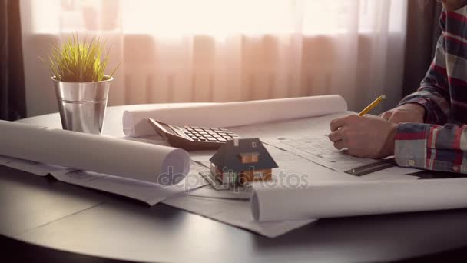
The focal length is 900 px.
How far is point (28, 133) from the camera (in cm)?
182.7
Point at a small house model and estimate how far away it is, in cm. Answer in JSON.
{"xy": [242, 162], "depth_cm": 166.2}
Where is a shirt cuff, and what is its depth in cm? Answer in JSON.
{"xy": [411, 144], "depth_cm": 185.4}
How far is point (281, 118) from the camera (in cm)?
222.4
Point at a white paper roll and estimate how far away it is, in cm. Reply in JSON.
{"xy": [233, 113], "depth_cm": 213.9}
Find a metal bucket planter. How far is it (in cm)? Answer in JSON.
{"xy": [82, 104], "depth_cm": 194.0}
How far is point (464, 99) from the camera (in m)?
2.294
